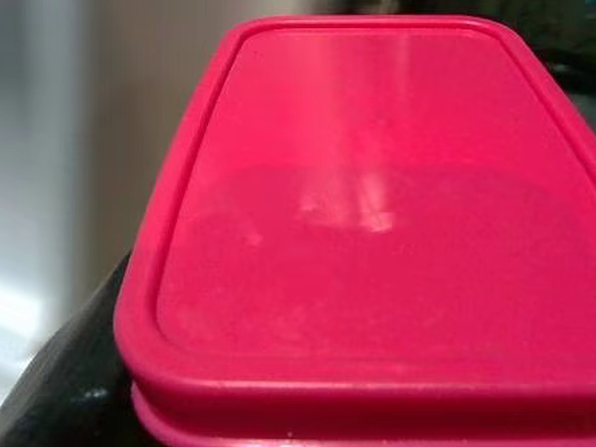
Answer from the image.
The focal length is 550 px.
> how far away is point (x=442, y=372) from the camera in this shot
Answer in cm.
5.2 cm
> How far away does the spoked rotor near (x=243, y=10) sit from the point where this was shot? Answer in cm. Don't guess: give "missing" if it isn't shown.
missing
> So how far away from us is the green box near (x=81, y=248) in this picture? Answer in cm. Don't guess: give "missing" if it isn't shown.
missing
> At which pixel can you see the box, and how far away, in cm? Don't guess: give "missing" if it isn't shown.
(x=416, y=231), 6.2 cm
